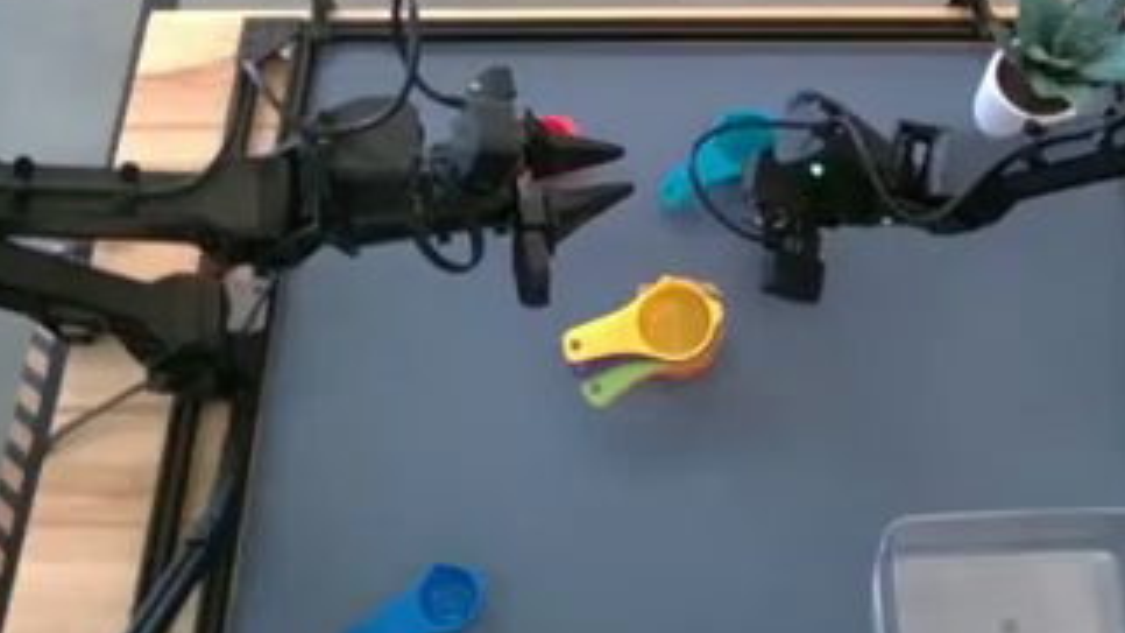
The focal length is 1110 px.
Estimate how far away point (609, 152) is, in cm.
84.7
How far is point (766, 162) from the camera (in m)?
0.929
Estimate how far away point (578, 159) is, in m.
0.848
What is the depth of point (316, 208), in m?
0.745
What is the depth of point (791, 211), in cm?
92.4
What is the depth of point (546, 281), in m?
0.765
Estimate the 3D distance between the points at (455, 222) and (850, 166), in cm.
30.2
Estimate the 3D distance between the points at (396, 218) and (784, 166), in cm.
32.8
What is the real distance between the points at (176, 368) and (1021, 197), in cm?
68.8
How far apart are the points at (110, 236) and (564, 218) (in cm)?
30.5
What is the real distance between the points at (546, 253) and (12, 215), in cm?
33.2
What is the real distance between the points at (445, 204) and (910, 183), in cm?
35.4
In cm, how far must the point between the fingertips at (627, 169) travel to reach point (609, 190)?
3.0
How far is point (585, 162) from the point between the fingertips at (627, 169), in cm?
3.3
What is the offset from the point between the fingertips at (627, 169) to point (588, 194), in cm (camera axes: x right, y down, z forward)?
-2.7, 1.8, -3.0
